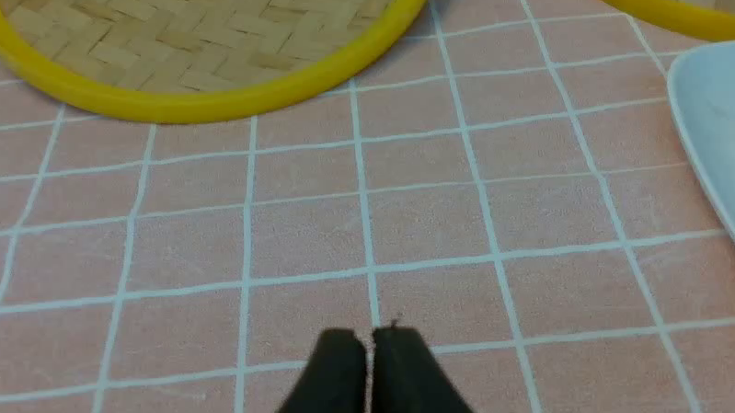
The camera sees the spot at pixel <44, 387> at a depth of 0.276 meters.
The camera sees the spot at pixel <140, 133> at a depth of 0.373 meters.
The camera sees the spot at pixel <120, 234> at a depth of 0.327 meters.
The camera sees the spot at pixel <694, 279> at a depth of 0.296 meters.
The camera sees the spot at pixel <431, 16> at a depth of 0.431 meters.
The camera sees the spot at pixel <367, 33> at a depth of 0.399 meters.
